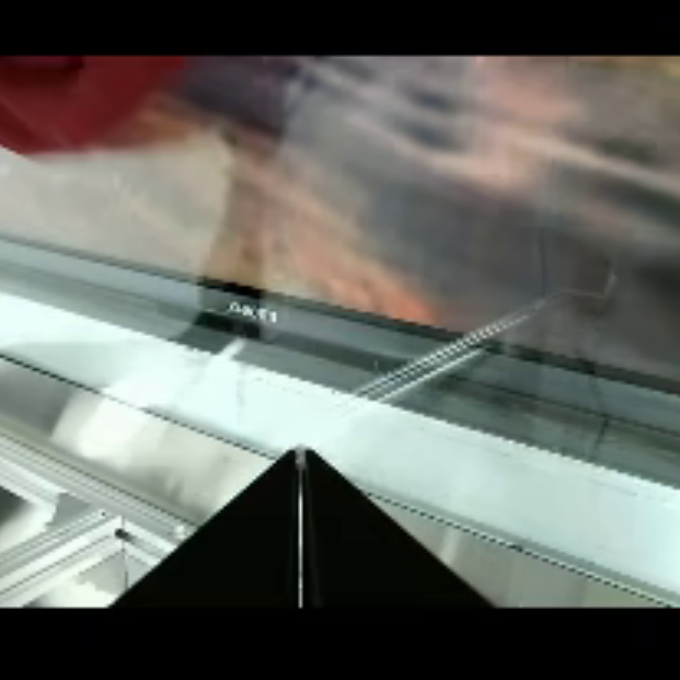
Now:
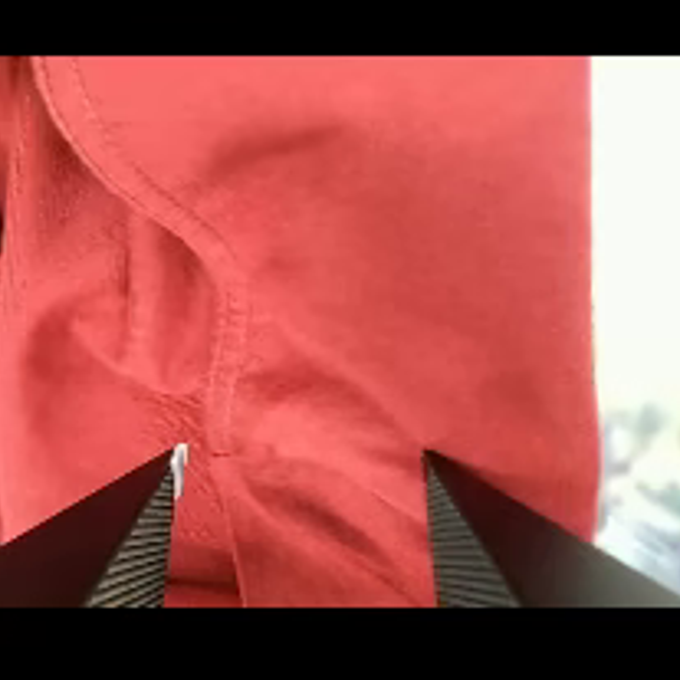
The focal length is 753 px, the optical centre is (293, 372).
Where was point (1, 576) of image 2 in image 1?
on the gripper
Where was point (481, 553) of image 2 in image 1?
on the gripper
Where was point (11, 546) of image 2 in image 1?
on the gripper
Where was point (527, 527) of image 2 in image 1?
on the gripper
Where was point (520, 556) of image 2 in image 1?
on the gripper
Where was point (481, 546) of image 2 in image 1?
on the gripper
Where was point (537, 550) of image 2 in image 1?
on the gripper
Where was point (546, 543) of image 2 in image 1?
on the gripper
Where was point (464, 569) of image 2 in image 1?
on the gripper
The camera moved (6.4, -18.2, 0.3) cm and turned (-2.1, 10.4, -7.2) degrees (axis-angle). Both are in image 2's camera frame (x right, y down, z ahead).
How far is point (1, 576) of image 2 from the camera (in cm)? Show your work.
Same point in image 1: it moves with the camera, so can't triangulate
Depth ≈ 12.8 cm
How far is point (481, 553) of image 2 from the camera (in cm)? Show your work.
Same point in image 1: it moves with the camera, so can't triangulate
Depth ≈ 15.0 cm
